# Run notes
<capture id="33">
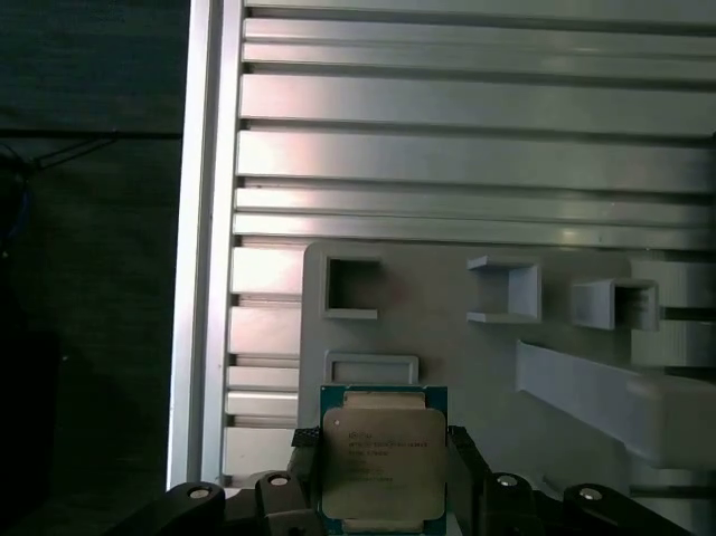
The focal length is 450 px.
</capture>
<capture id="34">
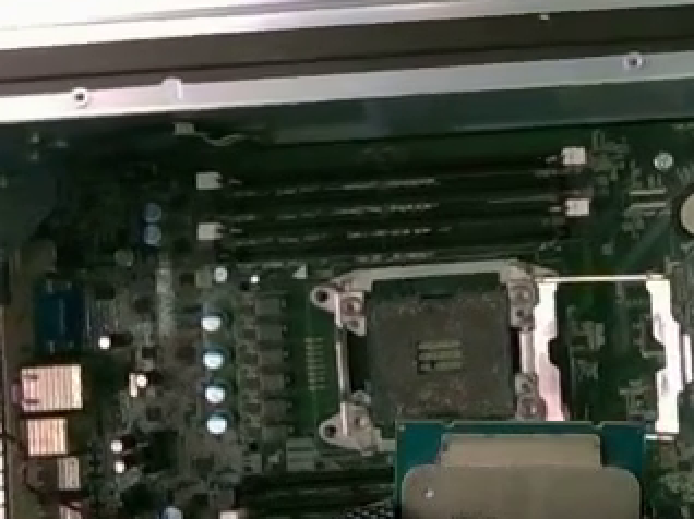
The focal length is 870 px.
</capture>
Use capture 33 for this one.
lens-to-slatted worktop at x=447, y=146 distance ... 30.2 cm
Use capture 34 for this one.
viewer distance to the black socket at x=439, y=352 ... 35.9 cm
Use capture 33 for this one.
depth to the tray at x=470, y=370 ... 28.8 cm
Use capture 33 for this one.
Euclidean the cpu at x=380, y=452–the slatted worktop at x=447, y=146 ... 21.8 cm
